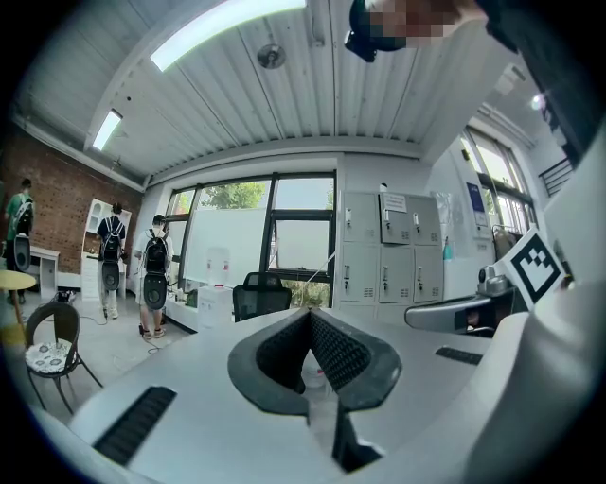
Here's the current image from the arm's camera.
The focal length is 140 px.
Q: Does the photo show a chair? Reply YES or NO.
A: YES
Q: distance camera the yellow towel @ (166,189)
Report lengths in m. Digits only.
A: not found
